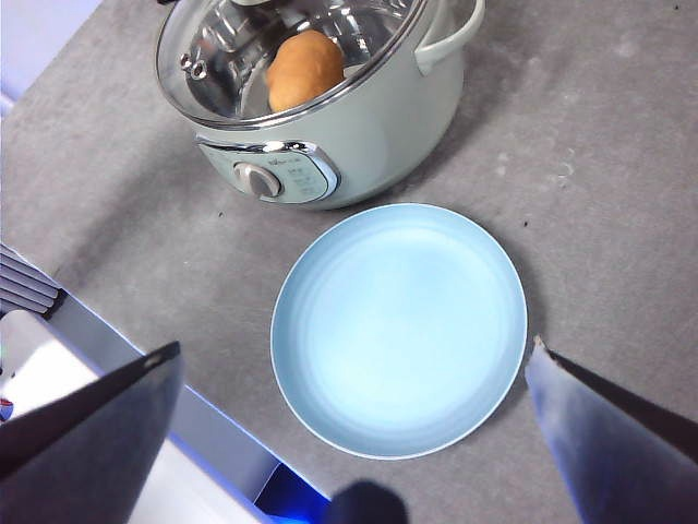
Imagine looking back at the camera from the far side of the scene. Would the steamer be on your left or right compared to the lid?
left
If you cut the photo in half but wanted to keep the lid, which half would you keep, right or left?
left
From the camera's view, to sweep the potato away from the gripper, do you sweep to the right?
no
